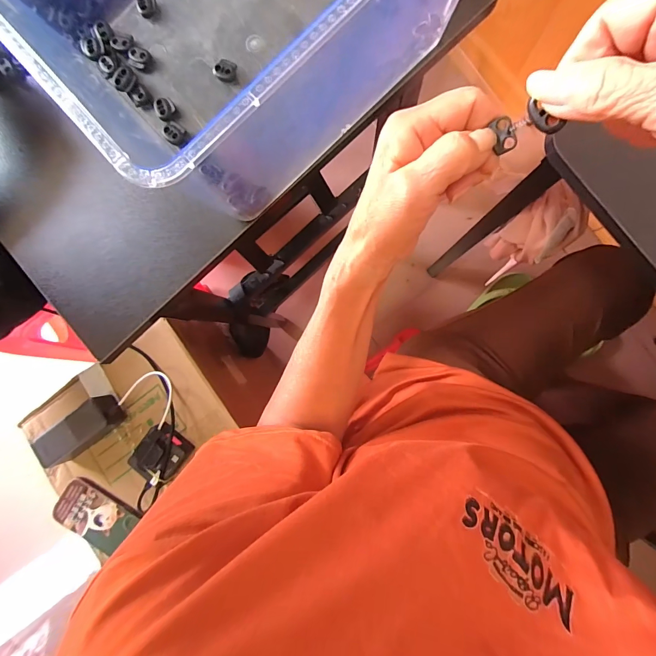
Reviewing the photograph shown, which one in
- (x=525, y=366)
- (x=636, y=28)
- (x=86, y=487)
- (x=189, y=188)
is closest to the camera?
(x=636, y=28)

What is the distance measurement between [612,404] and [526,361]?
0.302 m

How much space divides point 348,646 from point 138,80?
0.456 meters

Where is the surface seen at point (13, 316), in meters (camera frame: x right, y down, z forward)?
(-0.528, -0.019, 0.584)

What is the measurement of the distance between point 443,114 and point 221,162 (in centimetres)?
20.8

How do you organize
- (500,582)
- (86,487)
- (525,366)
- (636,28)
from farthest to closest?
1. (86,487)
2. (525,366)
3. (500,582)
4. (636,28)

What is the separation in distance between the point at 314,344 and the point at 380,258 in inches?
3.61

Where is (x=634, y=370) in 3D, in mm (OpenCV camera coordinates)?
(837, 117, 947)

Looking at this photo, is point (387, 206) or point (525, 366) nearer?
point (387, 206)

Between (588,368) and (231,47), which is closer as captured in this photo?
(231,47)

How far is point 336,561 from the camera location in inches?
6.73

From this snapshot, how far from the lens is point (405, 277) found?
1026mm

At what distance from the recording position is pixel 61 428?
570 mm

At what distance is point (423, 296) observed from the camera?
3.450ft

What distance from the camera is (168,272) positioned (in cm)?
32.1

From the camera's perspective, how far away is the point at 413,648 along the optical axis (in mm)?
162

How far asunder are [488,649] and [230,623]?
13.7 cm

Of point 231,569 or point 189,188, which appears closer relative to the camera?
point 231,569

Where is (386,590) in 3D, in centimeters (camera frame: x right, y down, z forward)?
(2.9, 13.0, 17.2)

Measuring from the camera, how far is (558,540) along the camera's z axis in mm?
238

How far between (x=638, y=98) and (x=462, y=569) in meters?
0.241

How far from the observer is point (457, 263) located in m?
1.017

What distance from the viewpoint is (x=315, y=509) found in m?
0.188
